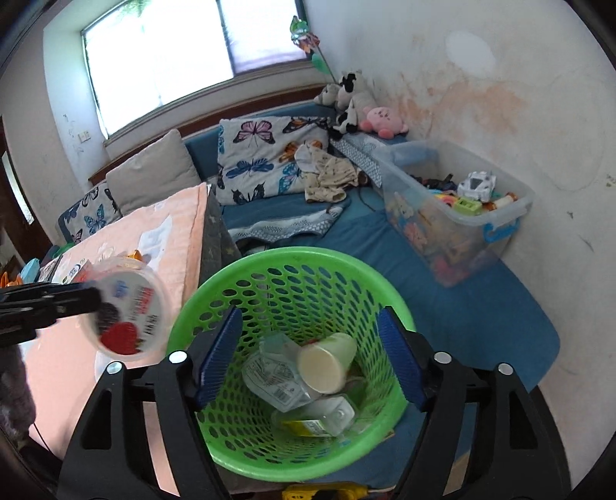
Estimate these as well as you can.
As for the spot at (492, 118) and the spot at (276, 170), the farther away is the spot at (276, 170).
Comparing how far the spot at (342, 73) and the spot at (359, 158) are from the camera, the nearer is the spot at (359, 158).
The actual distance between the spot at (342, 73) and the spot at (359, 158) is close to 0.77 m.
Measured from the camera, the spot at (301, 82) is 1.62 m away.
Looking through the camera, the spot at (335, 66) is about 1.27 m away.
The distance between the lens and the spot at (170, 79) is 1.38 m.
A string stretched from the spot at (492, 118) to the spot at (170, 79) would measure 2.22 m.
